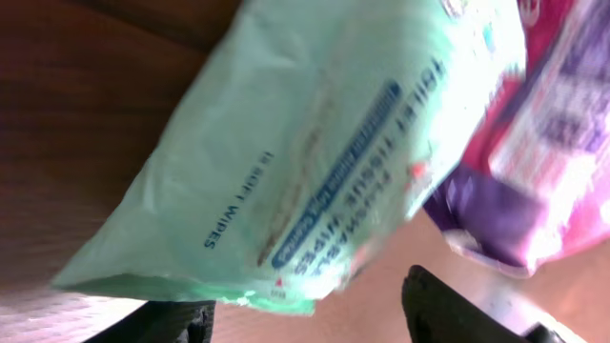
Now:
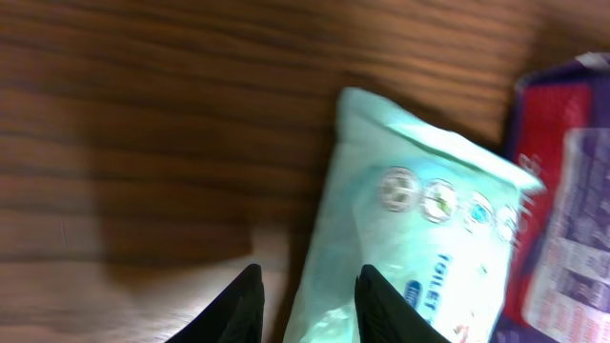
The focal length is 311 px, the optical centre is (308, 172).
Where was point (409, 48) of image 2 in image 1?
out of view
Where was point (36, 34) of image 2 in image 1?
out of view
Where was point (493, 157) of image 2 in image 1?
out of view
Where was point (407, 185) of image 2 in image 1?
out of view
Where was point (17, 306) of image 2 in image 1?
out of view
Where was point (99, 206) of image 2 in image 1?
out of view
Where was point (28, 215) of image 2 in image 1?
out of view
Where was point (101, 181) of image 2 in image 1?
out of view
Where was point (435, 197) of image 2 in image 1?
out of view
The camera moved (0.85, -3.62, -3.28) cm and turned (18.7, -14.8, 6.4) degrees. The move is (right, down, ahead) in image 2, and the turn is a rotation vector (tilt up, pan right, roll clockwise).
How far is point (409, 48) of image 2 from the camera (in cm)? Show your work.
In image 1: out of view, so can't triangulate
Depth by eye ~ 11.6 cm
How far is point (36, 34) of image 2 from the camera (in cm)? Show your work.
In image 1: out of view, so can't triangulate
Depth by eye ~ 7.8 cm
